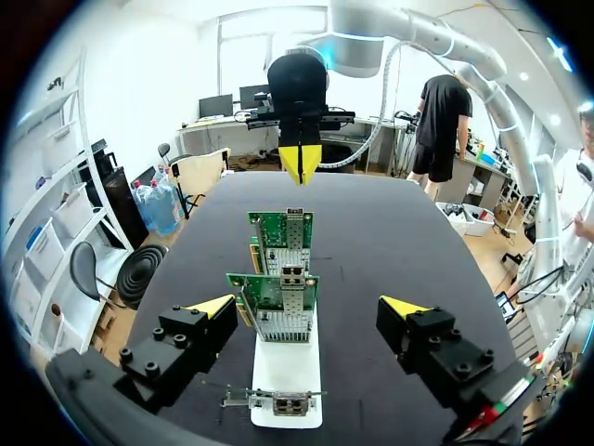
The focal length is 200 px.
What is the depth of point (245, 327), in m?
0.233
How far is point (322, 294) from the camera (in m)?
0.285
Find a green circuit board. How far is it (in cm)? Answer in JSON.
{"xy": [283, 229], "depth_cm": 19.8}
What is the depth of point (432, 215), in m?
0.468
